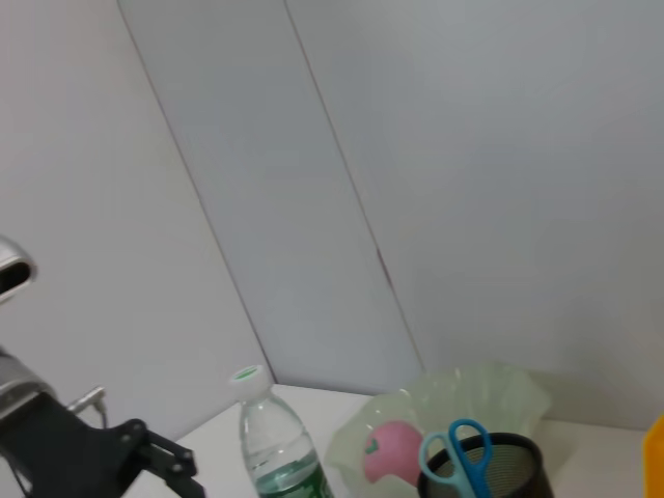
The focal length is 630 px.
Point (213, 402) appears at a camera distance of 101.7 cm.
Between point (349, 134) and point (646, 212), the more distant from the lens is point (349, 134).
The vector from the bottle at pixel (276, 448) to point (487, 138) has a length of 32.4 cm.
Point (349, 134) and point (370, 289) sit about 19.8 cm from each other.
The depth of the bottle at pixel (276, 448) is 52.5 cm.
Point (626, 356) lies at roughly 54.2 cm from the camera.
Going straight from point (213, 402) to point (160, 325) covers 15.4 cm.
